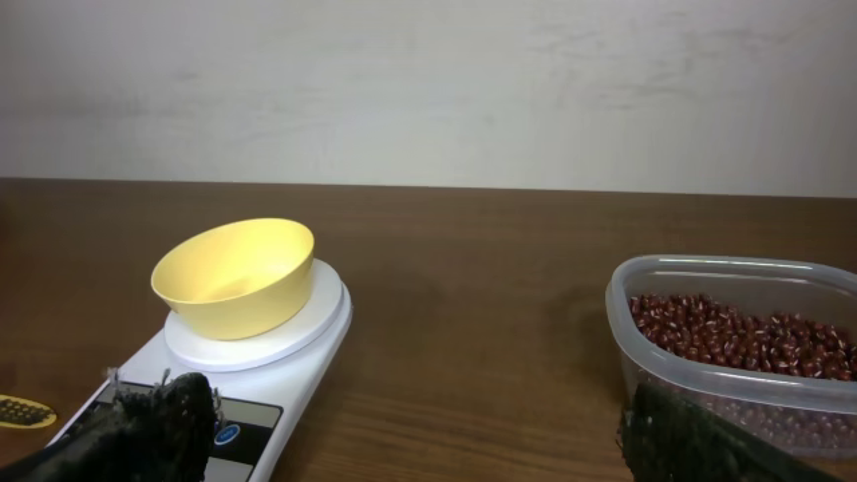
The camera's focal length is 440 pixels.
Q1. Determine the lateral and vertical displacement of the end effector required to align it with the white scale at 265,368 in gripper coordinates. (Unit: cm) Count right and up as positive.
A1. -11.6, -14.3

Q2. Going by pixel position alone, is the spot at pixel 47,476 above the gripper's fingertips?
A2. no

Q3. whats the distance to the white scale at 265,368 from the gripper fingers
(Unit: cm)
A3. 25.2

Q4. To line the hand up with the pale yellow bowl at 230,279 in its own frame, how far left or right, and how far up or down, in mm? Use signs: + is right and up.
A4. -172, -118

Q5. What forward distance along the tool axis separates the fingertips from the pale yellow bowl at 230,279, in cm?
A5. 25.9

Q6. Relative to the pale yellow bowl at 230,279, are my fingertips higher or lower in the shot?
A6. lower

